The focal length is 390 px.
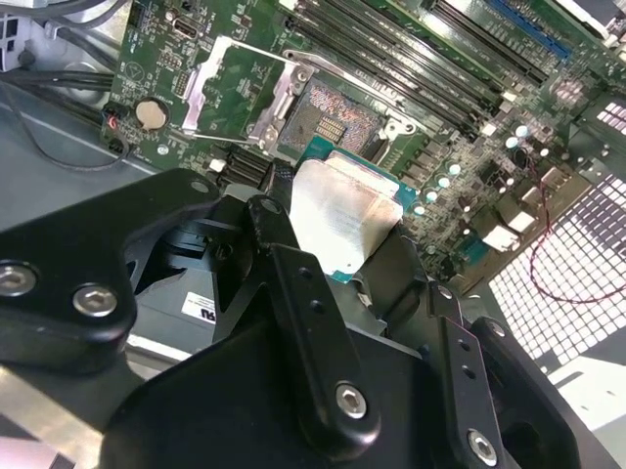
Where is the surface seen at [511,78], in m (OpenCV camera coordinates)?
(0.127, -0.098, 0.243)

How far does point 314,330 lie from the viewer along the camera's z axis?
7.1cm

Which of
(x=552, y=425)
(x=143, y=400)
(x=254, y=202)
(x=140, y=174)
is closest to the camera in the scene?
(x=143, y=400)

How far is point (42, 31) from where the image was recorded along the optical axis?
0.26 meters

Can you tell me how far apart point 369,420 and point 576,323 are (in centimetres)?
22.2

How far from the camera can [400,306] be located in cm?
12.6

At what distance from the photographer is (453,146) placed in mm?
277

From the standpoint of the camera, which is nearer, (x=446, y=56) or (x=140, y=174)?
(x=446, y=56)

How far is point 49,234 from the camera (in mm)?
67

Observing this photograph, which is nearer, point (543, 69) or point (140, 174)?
point (543, 69)

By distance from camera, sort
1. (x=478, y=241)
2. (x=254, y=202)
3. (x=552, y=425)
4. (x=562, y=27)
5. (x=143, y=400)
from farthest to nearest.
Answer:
(x=478, y=241) → (x=562, y=27) → (x=254, y=202) → (x=552, y=425) → (x=143, y=400)

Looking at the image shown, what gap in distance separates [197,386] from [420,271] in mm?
87

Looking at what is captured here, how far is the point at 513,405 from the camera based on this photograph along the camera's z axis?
0.10 m

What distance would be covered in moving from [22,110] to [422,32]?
0.27 m

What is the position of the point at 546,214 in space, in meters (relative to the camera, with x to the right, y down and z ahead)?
(0.169, -0.013, 0.276)

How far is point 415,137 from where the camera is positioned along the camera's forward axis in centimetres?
27.4

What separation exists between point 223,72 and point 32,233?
0.702ft

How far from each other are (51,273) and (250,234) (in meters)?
0.05

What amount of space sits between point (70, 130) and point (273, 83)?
151 millimetres

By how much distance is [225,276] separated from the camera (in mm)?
107

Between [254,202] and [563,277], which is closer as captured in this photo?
[254,202]

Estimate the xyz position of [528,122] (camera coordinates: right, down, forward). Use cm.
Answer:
(15.0, -7.6, 26.5)

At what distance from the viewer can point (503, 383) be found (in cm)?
10.0
